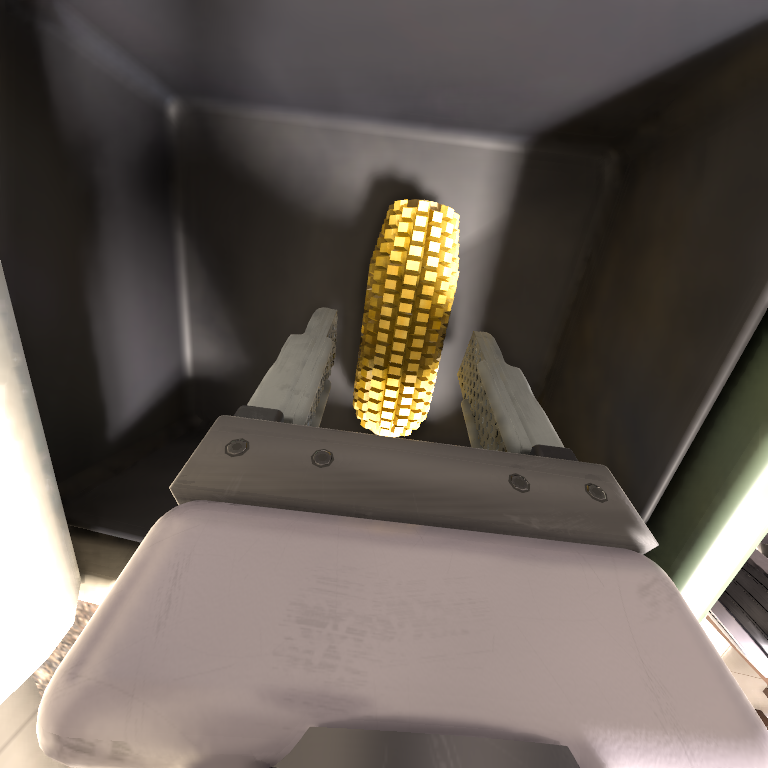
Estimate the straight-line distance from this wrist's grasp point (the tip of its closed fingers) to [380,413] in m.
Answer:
0.039

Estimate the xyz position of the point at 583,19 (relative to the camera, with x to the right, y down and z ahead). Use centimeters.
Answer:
(5.7, -10.4, 8.3)

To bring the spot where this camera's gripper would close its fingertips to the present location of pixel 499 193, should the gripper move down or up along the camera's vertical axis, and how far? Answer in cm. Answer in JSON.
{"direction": "up", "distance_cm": 8.1}

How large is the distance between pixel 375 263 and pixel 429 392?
74 millimetres

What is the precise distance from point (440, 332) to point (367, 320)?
0.125ft

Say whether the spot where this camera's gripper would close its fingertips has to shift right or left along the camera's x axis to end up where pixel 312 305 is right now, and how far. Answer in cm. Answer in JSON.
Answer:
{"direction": "left", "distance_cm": 5.5}

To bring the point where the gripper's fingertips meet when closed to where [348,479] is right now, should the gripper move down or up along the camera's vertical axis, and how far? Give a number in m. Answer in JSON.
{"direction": "down", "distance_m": 0.040}

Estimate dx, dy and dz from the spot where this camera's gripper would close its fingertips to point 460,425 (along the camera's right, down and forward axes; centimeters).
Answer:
(4.3, 4.9, 4.6)

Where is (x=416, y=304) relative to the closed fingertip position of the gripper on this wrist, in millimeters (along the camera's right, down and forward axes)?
(6, -17, -15)

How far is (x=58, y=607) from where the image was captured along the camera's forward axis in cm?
10.1

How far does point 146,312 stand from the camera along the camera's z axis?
0.171 meters

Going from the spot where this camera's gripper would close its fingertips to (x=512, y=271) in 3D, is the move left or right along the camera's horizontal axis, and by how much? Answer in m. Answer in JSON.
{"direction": "right", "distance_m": 0.064}

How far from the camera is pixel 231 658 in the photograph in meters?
0.036

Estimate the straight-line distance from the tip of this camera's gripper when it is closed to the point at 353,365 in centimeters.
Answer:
5.2

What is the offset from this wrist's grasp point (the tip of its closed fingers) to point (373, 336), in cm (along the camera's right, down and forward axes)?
(-1.4, -0.3, -0.5)

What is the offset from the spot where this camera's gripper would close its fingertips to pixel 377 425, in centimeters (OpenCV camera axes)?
(-1.3, 4.4, 1.0)

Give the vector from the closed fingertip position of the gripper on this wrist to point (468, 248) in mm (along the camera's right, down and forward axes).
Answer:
(39, -56, 13)

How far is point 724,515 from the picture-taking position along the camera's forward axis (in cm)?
8.1

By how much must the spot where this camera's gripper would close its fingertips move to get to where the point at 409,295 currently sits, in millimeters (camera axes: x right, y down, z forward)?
(3, -20, -18)

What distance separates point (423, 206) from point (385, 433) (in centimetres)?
11.2
